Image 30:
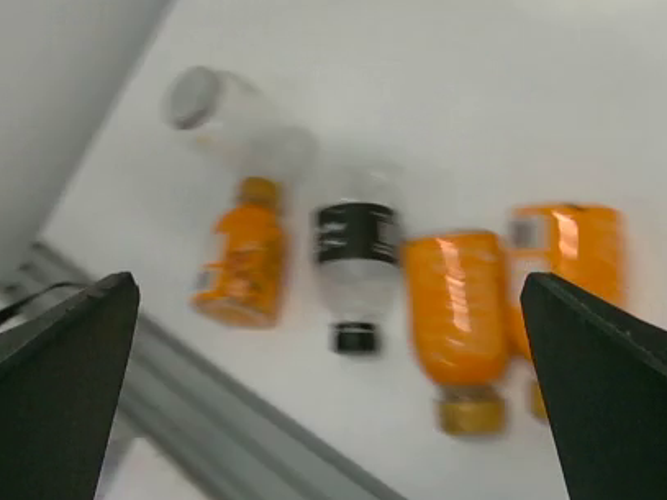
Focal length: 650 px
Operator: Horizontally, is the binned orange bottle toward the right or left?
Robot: right
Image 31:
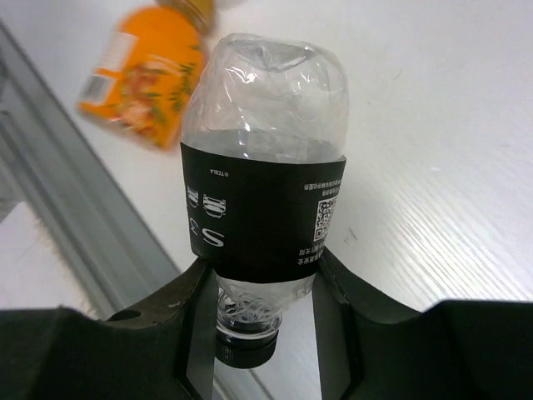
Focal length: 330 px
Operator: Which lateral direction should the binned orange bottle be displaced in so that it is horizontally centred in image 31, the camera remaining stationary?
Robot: right
